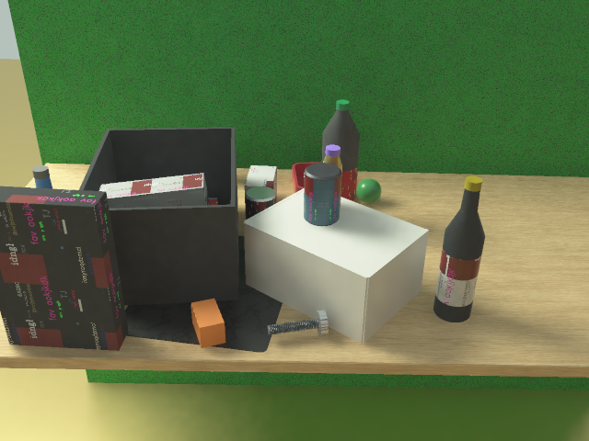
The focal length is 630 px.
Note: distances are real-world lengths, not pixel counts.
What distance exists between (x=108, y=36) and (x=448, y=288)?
43.26 inches

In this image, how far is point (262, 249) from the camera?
1272mm

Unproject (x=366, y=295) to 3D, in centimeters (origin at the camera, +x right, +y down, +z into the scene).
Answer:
(13.1, 13.6, 113.6)

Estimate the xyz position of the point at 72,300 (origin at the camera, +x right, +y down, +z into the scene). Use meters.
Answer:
(-0.387, 0.140, 1.123)

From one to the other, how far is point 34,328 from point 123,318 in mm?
154

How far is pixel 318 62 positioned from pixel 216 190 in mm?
443

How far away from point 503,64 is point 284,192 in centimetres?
68.5

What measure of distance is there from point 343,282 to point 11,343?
24.34 inches

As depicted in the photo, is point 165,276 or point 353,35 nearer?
point 165,276

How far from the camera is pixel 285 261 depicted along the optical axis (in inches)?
48.83

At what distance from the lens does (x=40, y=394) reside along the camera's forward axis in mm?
2252

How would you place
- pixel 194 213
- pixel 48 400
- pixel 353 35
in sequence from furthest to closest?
pixel 48 400, pixel 353 35, pixel 194 213

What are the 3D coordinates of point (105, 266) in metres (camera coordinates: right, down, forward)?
(-0.318, 0.078, 1.083)

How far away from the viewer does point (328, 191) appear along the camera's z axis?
1.226 m

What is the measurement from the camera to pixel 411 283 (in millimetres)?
1282

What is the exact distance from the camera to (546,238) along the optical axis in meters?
1.529

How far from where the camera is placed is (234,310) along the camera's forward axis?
50.22 inches

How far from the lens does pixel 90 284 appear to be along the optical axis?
1101mm

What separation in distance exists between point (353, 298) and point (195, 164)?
0.615 metres

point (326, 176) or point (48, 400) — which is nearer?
point (326, 176)

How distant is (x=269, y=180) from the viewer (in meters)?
1.595

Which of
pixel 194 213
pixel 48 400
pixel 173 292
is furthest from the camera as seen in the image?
pixel 48 400
